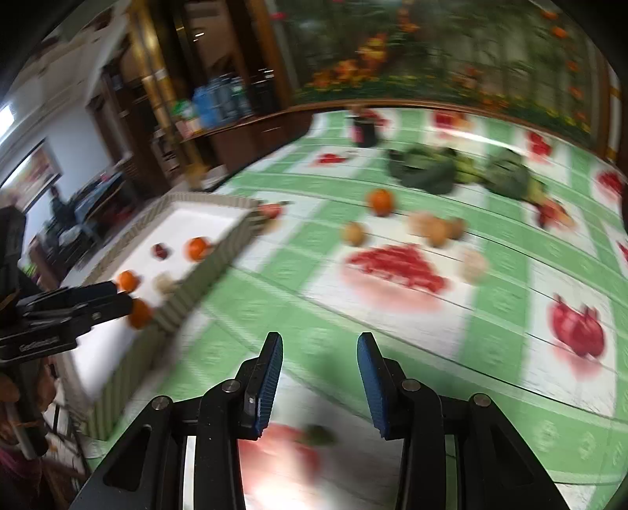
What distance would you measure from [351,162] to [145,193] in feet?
13.296

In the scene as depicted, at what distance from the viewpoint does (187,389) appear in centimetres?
16.6

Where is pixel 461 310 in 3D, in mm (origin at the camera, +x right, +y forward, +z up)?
(115, 166, -25)

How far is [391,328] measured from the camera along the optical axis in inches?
6.77

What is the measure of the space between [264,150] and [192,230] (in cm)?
130.1

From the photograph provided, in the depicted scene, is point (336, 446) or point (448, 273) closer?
point (336, 446)

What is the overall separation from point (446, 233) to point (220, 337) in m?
0.225

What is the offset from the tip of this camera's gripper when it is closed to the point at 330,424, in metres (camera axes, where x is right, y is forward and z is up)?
(0.008, 0.005, -0.056)

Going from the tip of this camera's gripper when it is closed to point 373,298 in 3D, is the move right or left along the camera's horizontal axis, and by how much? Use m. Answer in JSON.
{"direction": "right", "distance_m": 0.046}

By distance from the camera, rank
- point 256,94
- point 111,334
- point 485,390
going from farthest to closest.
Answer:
point 256,94 > point 111,334 > point 485,390

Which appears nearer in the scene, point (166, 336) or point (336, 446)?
point (336, 446)

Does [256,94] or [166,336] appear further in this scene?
[256,94]

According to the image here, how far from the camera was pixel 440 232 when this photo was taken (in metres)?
0.198

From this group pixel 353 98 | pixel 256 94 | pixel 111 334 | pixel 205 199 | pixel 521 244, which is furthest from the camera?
pixel 256 94

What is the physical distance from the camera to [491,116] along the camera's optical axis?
68.8 cm

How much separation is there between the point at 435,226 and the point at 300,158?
1.113 ft

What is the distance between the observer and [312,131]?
22.26 inches

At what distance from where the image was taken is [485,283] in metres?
0.175

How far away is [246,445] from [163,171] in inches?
163.44

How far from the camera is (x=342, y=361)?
0.537ft

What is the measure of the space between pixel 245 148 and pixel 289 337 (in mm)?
1550

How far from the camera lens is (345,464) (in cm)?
11.4

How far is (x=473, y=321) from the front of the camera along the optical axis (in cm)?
15.7

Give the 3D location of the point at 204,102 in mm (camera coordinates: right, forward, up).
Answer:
(-777, 1222, 1230)

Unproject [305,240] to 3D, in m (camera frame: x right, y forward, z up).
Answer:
(-0.011, 0.261, 0.042)

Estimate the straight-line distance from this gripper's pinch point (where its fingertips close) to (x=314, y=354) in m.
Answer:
0.046

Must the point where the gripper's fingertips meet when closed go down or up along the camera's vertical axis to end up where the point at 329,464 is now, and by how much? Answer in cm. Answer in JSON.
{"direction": "down", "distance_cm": 7.7}
